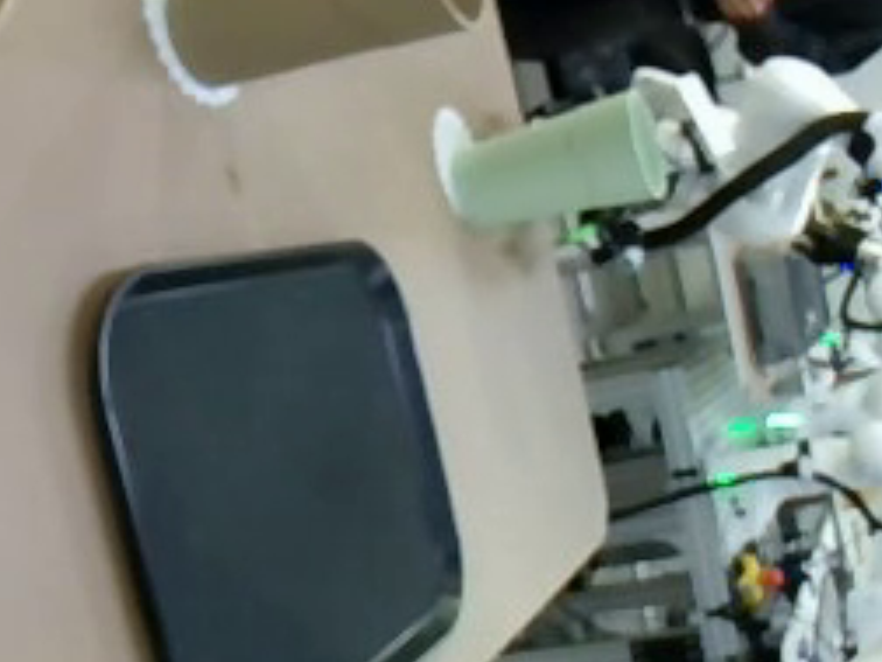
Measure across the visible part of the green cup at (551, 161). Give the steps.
Actual size ≈ 7.6 cm
Opposite edges: (548, 119), (556, 213)
Size in pixels = √((556 - 548)² + (213 - 119)²) = 94 px
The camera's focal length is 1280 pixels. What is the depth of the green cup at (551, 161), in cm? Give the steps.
Depth = focal length × actual size / size in pixels = 1280 × 7.6 / 94 = 103.5 cm
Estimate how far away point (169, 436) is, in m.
0.60
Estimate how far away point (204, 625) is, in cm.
60.0
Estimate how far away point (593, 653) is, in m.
2.94
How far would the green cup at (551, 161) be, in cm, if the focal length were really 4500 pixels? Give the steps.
Depth = focal length × actual size / size in pixels = 4500 × 7.6 / 94 = 363.8 cm
